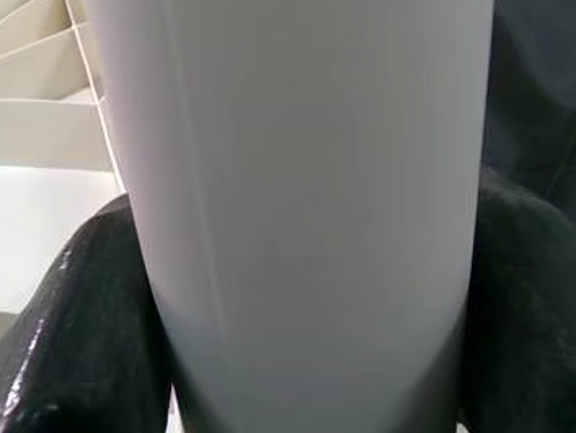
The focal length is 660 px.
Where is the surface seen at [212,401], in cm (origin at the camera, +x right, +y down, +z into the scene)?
(-0.8, 1.9, 7.0)

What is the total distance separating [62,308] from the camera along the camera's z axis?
0.06 m

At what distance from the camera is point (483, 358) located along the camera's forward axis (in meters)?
0.07

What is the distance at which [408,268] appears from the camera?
0.06m

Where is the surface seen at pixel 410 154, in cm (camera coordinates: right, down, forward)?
(1.0, -0.5, 5.6)

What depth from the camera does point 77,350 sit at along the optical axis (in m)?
0.06

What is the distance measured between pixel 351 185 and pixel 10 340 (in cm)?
3.6

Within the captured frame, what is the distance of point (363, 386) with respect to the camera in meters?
0.07

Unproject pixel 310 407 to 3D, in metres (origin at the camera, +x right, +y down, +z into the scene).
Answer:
(0.002, 0.018, 0.066)

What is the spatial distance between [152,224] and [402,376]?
2.8cm

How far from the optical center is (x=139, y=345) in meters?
0.06

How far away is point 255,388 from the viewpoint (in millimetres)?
65

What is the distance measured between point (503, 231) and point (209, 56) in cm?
3.6

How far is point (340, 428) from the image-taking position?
0.07m

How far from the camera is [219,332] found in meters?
0.06

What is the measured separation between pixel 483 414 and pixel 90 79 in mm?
328
